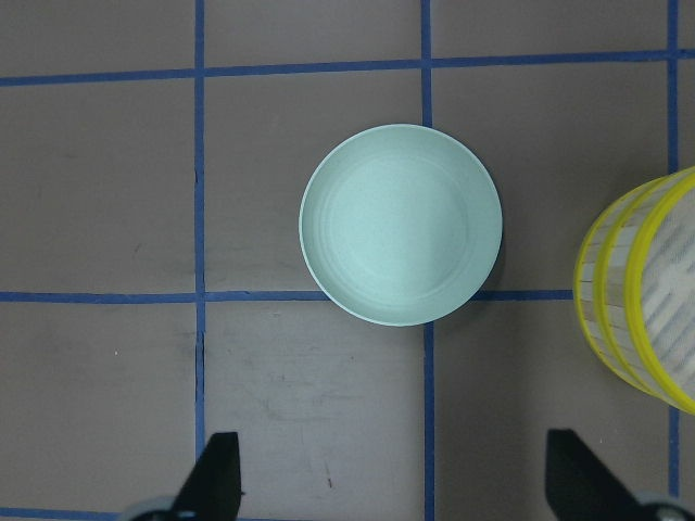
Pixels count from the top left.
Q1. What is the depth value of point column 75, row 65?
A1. 55.7 cm

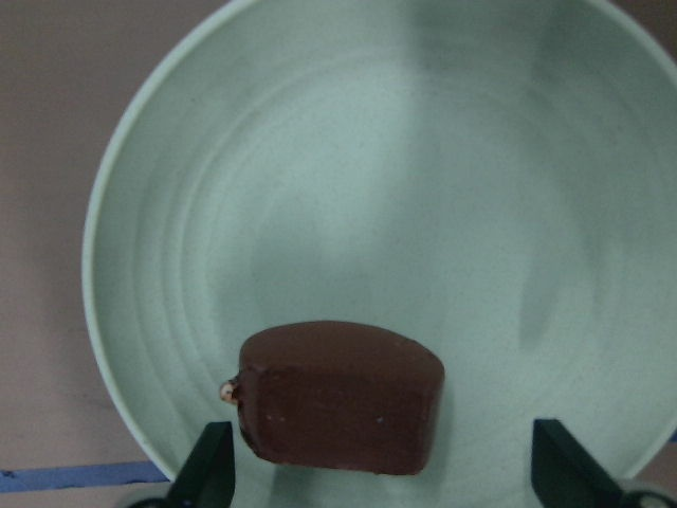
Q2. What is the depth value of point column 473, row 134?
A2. 16.0 cm

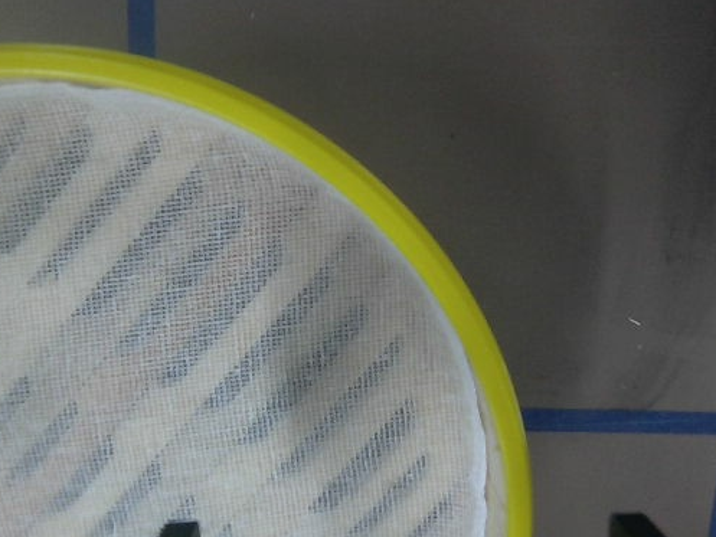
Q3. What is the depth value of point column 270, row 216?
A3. 17.0 cm

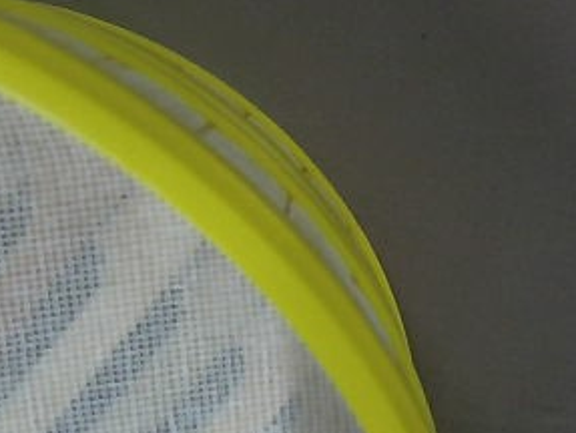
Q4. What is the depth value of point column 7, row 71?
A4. 11.1 cm

